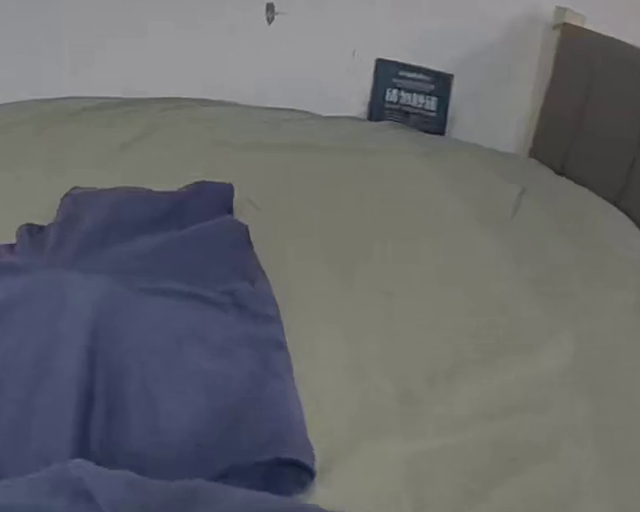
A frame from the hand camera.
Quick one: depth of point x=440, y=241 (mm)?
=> About 509 mm from the camera.
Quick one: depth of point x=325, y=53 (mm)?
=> About 939 mm from the camera.
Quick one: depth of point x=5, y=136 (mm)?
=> About 595 mm from the camera.
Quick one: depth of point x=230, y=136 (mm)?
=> About 691 mm from the camera.
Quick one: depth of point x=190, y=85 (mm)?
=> About 919 mm from the camera.
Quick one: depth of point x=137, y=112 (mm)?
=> About 748 mm from the camera.
